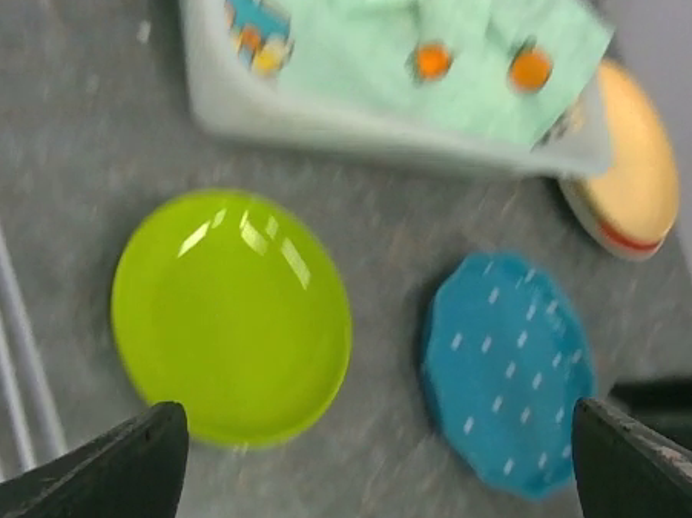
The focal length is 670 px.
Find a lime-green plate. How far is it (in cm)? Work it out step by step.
Pixel: (232, 314)
Edge pixels: (130, 241), (335, 394)
Apparent span = sqrt((335 - 130)**2 + (394 - 241)**2) = 256 px
True span ~ 14.9 cm
Depth = focal length * true span / apparent span = 670 * 14.9 / 256 = 39.0 cm
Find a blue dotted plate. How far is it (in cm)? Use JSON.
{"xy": [507, 356], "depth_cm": 53.9}
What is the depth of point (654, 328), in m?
0.72
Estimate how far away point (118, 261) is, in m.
0.36
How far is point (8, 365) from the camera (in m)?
0.32
